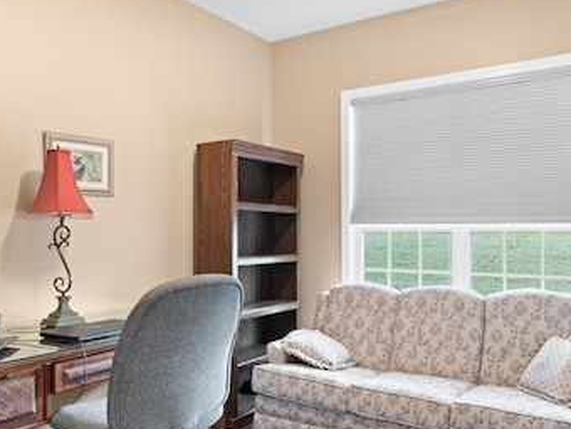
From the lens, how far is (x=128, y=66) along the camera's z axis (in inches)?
129

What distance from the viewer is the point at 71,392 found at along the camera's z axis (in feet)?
9.42

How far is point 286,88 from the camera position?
14.0 feet

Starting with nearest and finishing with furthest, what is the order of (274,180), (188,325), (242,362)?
(188,325) → (242,362) → (274,180)

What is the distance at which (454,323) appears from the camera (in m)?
2.89

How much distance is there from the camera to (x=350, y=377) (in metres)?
2.76

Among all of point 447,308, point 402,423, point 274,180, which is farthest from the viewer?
point 274,180

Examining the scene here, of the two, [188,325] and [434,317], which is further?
[434,317]

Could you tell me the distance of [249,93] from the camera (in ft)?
13.6

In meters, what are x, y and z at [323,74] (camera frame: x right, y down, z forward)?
(0.30, -1.04, 4.06)

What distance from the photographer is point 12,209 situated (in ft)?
8.74

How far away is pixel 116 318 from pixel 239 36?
231 cm

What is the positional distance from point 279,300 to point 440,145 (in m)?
1.66

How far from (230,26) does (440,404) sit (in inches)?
118

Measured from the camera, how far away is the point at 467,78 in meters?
3.38

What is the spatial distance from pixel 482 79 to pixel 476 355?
1.73 metres

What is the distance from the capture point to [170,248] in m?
3.46

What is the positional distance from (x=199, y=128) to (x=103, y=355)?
1.87m

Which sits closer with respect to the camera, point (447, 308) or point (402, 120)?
point (447, 308)

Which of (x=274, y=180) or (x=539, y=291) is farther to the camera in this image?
(x=274, y=180)

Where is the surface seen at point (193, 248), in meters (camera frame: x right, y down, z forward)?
(-0.61, 0.24, 3.63)

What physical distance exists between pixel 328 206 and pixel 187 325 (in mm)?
2250

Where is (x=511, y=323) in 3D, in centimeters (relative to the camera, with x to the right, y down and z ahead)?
(123, 60, 273)
